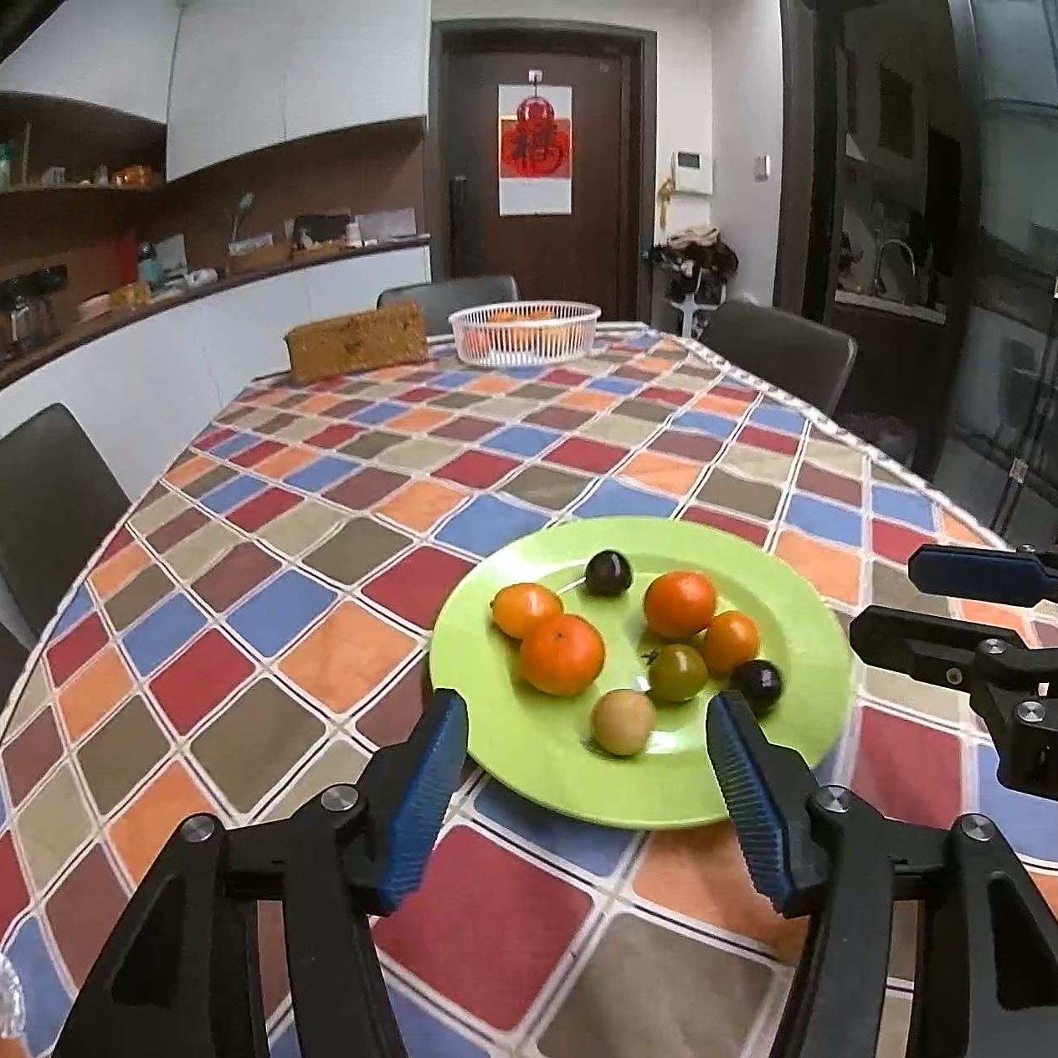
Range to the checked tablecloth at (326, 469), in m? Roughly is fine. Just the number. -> 0.47
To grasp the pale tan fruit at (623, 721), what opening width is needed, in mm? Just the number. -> 27
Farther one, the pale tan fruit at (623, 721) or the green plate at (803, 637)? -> green plate
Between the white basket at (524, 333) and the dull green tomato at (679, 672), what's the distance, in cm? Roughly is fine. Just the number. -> 66
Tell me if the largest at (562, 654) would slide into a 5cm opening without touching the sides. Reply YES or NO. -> YES.
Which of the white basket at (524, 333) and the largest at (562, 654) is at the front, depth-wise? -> largest
